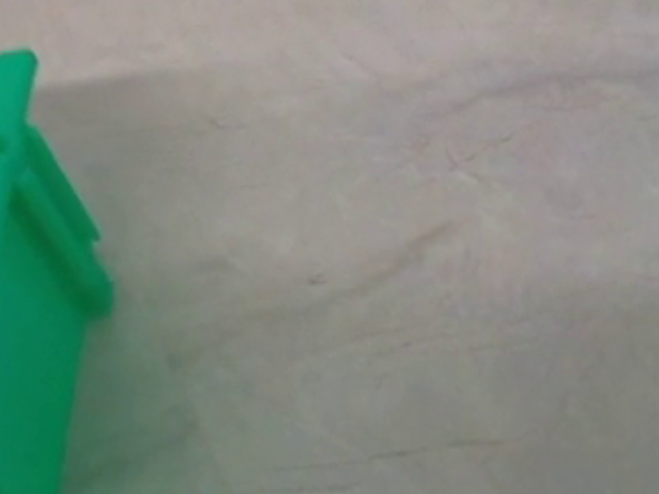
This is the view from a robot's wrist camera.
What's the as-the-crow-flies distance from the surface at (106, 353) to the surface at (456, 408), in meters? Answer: 0.104 m.
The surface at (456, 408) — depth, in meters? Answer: 0.244 m.
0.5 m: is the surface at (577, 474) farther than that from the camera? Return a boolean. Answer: False
